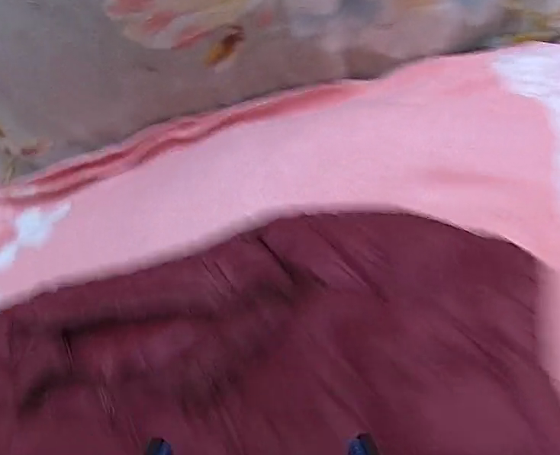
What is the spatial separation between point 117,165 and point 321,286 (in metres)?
0.338

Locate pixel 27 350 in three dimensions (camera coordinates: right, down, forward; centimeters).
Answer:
(-20.1, 9.0, 32.7)

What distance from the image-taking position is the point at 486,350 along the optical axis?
7.58 inches

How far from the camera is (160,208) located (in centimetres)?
42.0

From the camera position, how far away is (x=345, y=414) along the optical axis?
0.648ft

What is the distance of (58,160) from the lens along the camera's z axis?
20.72 inches

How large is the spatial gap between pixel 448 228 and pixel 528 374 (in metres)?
0.109

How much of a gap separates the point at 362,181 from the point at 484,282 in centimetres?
13.6

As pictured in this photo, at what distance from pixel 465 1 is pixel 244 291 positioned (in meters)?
0.356

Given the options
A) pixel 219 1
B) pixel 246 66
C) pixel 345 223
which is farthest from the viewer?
pixel 246 66

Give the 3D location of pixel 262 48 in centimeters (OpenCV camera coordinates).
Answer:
(-1.4, -17.1, 42.7)

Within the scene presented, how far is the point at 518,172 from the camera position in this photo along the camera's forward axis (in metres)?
0.302

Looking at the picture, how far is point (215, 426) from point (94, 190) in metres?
0.367

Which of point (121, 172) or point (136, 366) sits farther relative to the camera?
point (121, 172)

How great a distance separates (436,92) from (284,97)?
0.489 ft

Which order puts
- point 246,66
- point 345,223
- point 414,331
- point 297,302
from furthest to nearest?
point 246,66 → point 345,223 → point 297,302 → point 414,331

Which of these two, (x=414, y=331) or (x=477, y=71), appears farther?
(x=477, y=71)

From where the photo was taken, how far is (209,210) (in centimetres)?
38.2

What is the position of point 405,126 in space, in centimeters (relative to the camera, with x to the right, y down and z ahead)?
(10.1, -8.6, 37.4)

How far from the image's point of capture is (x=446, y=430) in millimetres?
173

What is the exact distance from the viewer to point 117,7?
14.71 inches

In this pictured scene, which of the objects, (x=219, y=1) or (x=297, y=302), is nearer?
(x=297, y=302)

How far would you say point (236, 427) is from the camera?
8.44 inches
